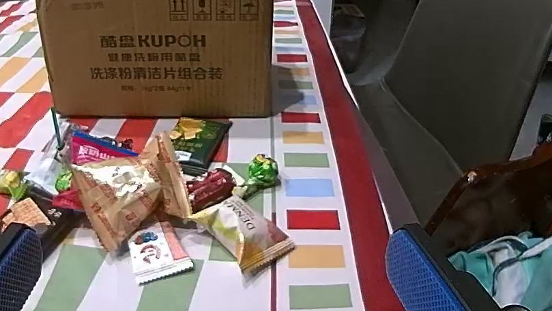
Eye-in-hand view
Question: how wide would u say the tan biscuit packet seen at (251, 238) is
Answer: ~3.3 cm

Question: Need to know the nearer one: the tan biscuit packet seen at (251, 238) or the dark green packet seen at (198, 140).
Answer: the tan biscuit packet

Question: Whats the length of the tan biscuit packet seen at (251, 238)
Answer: ~5.5 cm

